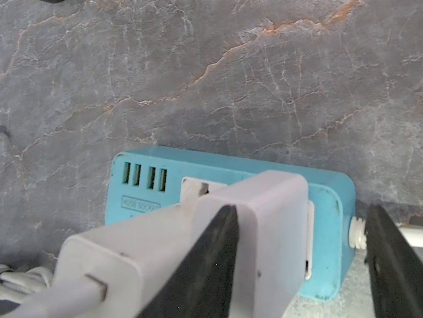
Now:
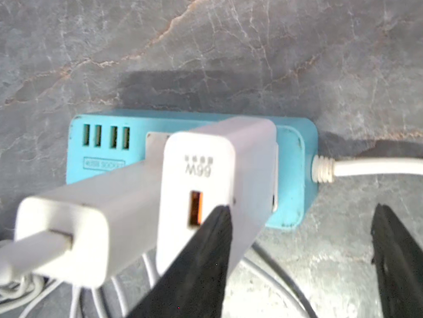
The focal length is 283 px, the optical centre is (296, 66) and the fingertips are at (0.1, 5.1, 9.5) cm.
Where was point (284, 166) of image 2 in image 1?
[320, 229]
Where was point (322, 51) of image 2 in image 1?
[354, 112]
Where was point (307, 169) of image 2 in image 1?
[344, 234]
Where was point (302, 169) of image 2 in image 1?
[339, 236]
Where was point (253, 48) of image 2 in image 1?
[284, 101]
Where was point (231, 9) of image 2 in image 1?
[264, 60]
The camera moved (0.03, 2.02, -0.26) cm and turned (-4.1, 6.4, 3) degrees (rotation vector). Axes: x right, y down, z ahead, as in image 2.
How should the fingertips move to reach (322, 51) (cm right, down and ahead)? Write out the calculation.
Same point in image 1: (354, 112)
Lens distortion: small, but non-square pixels can throw off triangulation
Depth ≈ 17.3 cm
Right of the camera = (x − centre x) × depth / focal length = (322 − 296) × 17.3 / 283 = 1.6 cm
Down from the camera = (y − centre y) × depth / focal length = (51 − 66) × 17.3 / 283 = -0.9 cm
From the fingertips = (right, down, depth) − fingertips = (1.6, -0.9, 17.3) − (0.1, 5.1, 9.5) = (1.5, -6.0, 7.8) cm
Would the fingertips close on that exact spot? no
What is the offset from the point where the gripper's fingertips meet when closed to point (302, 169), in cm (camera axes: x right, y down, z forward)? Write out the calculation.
Same point in image 1: (339, 236)
Lens distortion: small, but non-square pixels can throw off triangulation
Depth ≈ 14.2 cm
Right of the camera ≈ 0.3 cm
Down from the camera ≈ 4.9 cm
From the fingertips = (right, down, depth) − fingertips = (0.3, 4.9, 14.2) − (0.1, 5.1, 9.5) = (0.2, -0.2, 4.7) cm
Would the fingertips close on that exact spot? no
